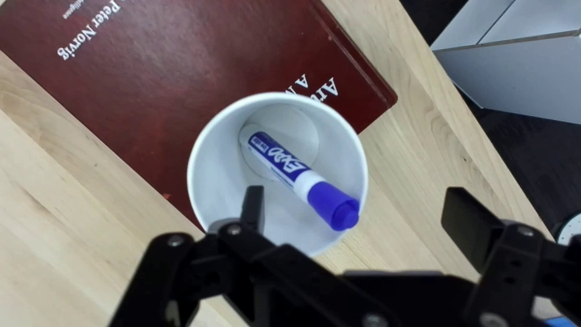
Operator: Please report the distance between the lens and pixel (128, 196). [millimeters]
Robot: 311 mm.
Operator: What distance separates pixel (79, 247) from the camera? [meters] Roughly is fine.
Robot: 0.32 m.
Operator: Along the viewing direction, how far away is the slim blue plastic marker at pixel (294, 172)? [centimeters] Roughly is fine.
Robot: 19 cm.
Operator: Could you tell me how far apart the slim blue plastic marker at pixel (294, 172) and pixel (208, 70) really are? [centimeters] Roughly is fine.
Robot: 12 cm.
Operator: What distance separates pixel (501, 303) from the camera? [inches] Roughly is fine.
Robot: 3 in.
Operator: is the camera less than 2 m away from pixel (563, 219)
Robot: Yes.
